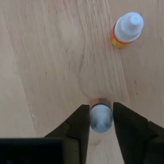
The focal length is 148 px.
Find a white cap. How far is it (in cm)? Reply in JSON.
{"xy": [127, 28], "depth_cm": 9.3}
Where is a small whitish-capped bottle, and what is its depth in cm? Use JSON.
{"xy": [100, 117], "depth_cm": 9.9}
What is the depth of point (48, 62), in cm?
13.2
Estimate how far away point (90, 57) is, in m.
0.130
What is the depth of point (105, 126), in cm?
9.8
